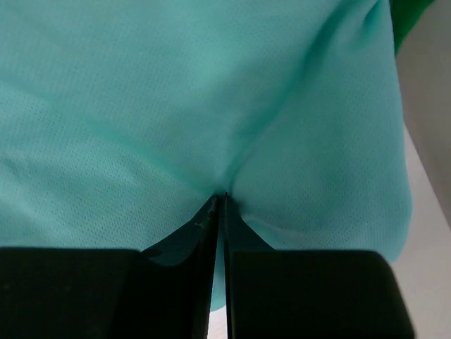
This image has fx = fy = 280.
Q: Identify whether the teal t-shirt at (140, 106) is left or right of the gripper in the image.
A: Left.
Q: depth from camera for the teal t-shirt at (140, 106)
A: 14.1cm.
